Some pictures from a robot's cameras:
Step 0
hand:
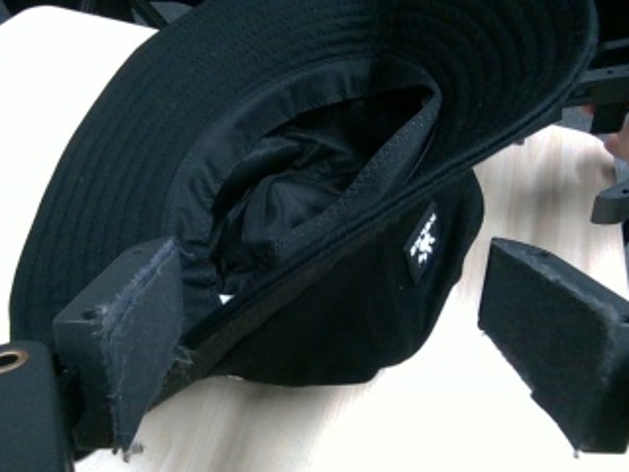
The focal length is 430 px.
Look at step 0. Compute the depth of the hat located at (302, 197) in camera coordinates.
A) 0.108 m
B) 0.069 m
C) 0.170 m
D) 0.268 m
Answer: D) 0.268 m
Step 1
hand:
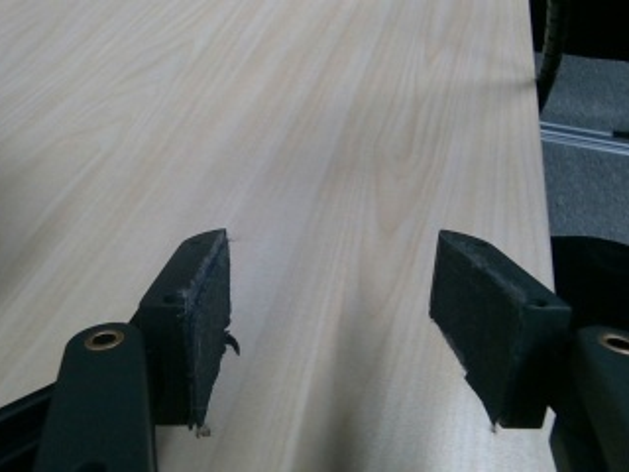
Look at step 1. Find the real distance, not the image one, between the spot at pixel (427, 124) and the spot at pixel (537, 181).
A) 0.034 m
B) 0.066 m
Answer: B) 0.066 m
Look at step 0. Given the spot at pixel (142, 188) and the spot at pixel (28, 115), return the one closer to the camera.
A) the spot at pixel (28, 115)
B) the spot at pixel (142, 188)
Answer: B) the spot at pixel (142, 188)
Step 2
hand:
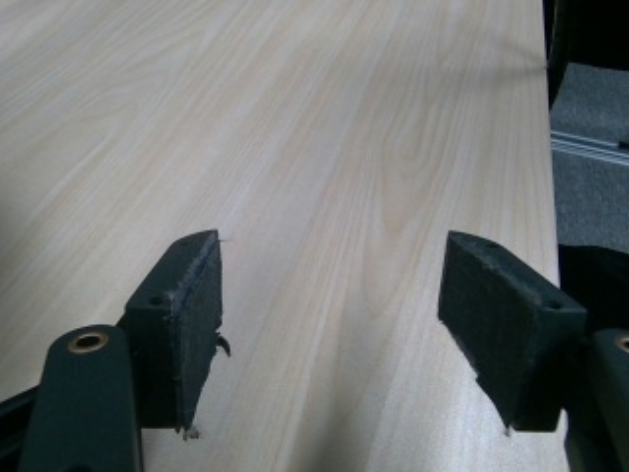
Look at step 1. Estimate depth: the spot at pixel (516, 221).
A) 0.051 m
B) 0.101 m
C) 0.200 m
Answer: C) 0.200 m
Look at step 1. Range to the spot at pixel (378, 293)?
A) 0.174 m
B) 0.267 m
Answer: A) 0.174 m
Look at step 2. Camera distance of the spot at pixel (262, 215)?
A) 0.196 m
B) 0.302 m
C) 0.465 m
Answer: A) 0.196 m
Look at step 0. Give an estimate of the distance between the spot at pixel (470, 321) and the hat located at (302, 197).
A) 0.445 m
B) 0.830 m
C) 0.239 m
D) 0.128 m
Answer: D) 0.128 m
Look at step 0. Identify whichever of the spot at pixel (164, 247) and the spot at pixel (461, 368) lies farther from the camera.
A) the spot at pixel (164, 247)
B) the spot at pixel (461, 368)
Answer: B) the spot at pixel (461, 368)
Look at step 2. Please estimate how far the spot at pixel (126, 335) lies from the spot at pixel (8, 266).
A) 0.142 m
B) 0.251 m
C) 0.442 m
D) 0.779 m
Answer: A) 0.142 m
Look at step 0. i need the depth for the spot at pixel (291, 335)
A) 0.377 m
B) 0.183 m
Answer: B) 0.183 m
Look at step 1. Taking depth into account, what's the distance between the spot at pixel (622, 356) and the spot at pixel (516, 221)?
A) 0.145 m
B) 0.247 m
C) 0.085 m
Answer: A) 0.145 m
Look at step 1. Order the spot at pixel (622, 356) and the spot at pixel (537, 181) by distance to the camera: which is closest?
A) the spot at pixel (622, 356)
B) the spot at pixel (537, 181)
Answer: A) the spot at pixel (622, 356)
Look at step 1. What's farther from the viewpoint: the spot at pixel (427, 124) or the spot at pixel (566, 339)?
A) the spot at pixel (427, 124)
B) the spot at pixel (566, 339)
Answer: A) the spot at pixel (427, 124)
